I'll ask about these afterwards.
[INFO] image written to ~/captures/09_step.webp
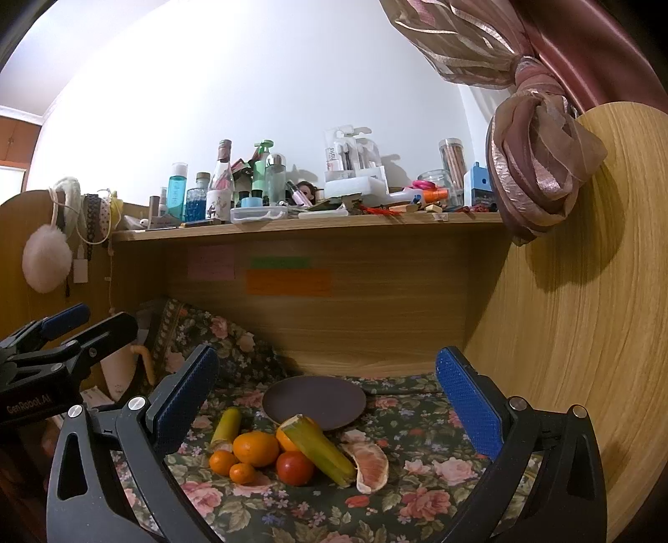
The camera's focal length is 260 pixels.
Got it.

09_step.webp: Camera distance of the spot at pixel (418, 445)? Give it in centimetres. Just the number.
31.2

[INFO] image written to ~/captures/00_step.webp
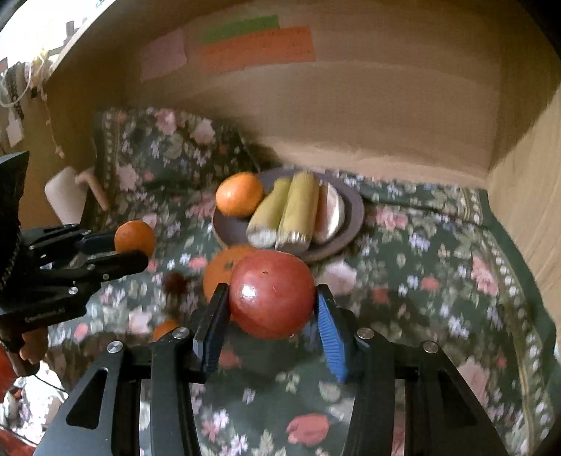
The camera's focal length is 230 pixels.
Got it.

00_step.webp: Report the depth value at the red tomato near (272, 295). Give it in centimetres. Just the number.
9.7

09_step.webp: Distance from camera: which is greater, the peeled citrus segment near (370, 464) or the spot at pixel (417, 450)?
spot at pixel (417, 450)

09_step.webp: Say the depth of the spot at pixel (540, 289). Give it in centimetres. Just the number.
25.0

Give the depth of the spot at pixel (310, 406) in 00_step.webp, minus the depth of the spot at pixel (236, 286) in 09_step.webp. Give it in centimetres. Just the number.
-48.1

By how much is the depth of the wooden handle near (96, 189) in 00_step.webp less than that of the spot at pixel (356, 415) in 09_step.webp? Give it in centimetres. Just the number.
8.5

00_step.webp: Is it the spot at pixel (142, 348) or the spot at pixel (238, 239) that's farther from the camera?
spot at pixel (238, 239)

